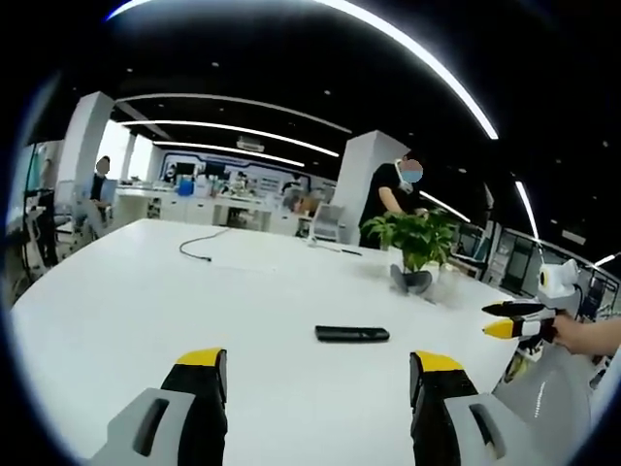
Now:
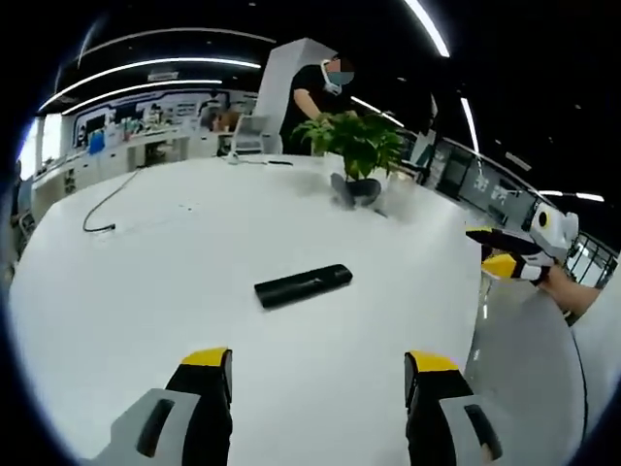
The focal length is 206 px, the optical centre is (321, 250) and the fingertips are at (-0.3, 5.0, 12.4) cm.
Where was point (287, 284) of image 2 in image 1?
[340, 331]
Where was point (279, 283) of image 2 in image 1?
[335, 329]
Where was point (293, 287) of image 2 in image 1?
[344, 335]
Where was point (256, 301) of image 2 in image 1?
[313, 336]
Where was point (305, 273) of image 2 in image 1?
[355, 328]
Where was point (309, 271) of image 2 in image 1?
[358, 327]
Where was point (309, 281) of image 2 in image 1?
[356, 333]
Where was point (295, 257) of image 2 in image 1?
[350, 319]
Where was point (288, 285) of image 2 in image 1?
[341, 332]
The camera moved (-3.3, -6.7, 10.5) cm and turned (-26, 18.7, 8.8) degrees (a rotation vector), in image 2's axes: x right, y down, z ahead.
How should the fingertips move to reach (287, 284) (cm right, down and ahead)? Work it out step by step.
In image 1: (340, 331)
Lens distortion: too large to triangulate
Depth ≈ 28.0 cm
Right of the camera = (x − centre x) × depth / focal length = (287 − 321) × 28.0 / 206 = -4.6 cm
Down from the camera = (y − centre y) × depth / focal length = (284 − 250) × 28.0 / 206 = 4.6 cm
From the fingertips = (right, down, depth) − fingertips = (-4.6, 4.6, 28.0) − (-0.3, 5.0, 12.4) = (-4.3, -0.4, 15.6) cm
Would the fingertips close on that exact spot? no
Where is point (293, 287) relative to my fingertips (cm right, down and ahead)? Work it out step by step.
In image 1: (344, 335)
Lens distortion: too large to triangulate
Depth ≈ 27.9 cm
Right of the camera = (x − centre x) × depth / focal length = (293 − 321) × 27.9 / 206 = -3.8 cm
Down from the camera = (y − centre y) × depth / focal length = (287 − 250) × 27.9 / 206 = 5.0 cm
From the fingertips = (right, down, depth) − fingertips = (-3.8, 5.0, 27.9) − (-0.3, 5.0, 12.4) = (-3.5, 0.0, 15.5) cm
Would the fingertips close on that exact spot? no
